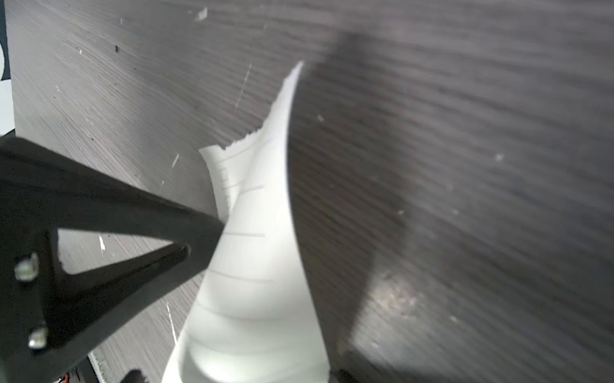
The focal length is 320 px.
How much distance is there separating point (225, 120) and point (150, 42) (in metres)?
0.058

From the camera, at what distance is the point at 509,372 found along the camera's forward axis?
7.0cm

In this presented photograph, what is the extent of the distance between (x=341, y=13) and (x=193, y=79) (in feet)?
0.206

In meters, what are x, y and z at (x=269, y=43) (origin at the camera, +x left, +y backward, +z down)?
(0.011, -0.092, -0.040)

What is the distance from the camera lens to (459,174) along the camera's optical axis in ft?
0.230

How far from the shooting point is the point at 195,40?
111 millimetres

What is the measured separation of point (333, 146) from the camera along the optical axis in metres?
0.085

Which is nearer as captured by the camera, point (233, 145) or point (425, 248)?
point (425, 248)

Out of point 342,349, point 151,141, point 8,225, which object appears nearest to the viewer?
point 8,225

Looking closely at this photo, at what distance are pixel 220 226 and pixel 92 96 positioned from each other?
0.139 metres

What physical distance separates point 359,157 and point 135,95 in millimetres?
122

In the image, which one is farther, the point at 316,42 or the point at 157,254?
the point at 157,254

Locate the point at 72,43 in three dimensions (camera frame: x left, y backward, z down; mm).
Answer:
(157, -191, -94)

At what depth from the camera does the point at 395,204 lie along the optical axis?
0.078 metres

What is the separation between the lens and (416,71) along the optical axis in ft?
0.234

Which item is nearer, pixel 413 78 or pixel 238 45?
pixel 413 78

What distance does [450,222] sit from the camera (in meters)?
0.072

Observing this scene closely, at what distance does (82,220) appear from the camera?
80 mm

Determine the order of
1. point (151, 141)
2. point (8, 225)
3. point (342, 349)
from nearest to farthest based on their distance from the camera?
point (8, 225)
point (342, 349)
point (151, 141)

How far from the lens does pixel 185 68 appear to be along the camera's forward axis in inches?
4.61

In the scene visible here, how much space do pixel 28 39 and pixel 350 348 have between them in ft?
1.248

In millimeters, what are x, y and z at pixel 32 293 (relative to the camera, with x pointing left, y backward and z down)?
(75, -74, 26)

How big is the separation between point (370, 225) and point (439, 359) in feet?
0.103
